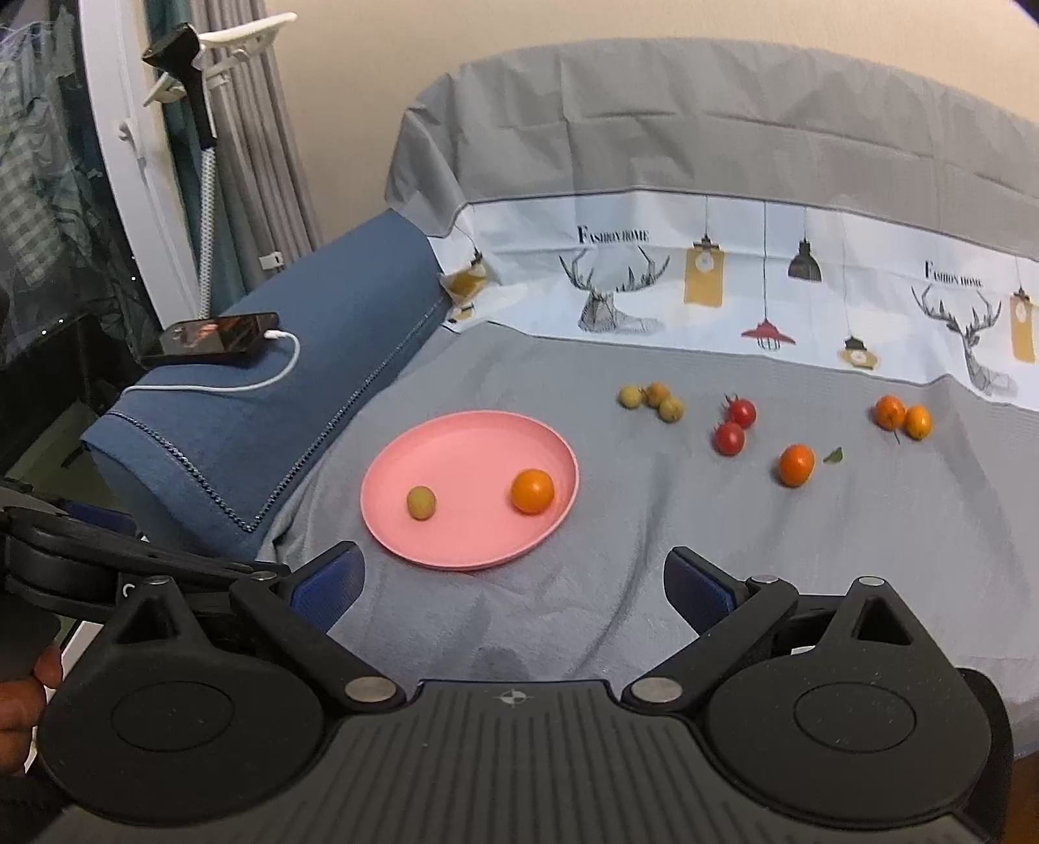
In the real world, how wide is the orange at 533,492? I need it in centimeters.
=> 4.0 cm
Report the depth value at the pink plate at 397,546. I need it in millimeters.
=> 400 mm
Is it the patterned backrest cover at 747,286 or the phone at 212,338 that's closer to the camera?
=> the phone
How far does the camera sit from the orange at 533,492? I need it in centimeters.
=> 40.9 cm
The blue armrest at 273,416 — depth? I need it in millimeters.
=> 425 mm
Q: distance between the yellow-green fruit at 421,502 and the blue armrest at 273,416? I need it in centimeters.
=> 16.6 cm
